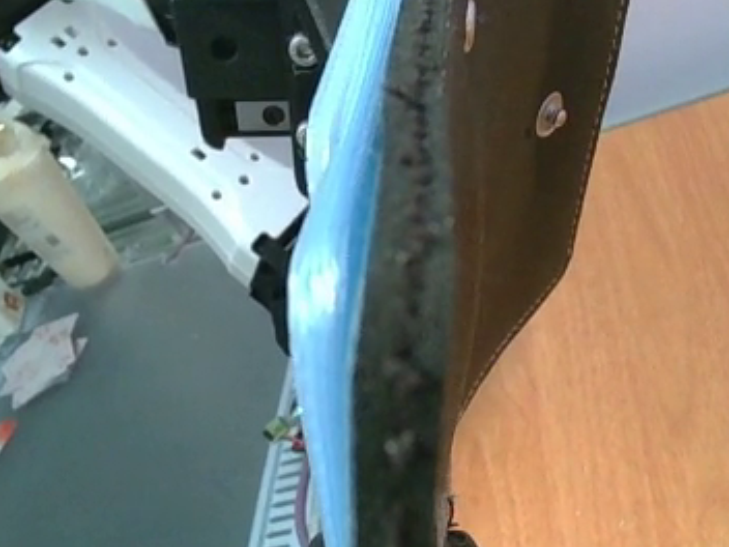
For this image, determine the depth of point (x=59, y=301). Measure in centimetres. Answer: The depth is 87.0 centimetres.
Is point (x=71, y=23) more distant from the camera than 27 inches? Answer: Nope.
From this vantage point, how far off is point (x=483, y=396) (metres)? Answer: 0.526 metres or so.
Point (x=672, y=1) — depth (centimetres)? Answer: Roughly 68.1 centimetres.
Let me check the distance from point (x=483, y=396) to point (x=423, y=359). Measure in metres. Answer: Close to 0.473 metres.
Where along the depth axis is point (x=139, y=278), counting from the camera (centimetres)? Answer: 83.6 centimetres.
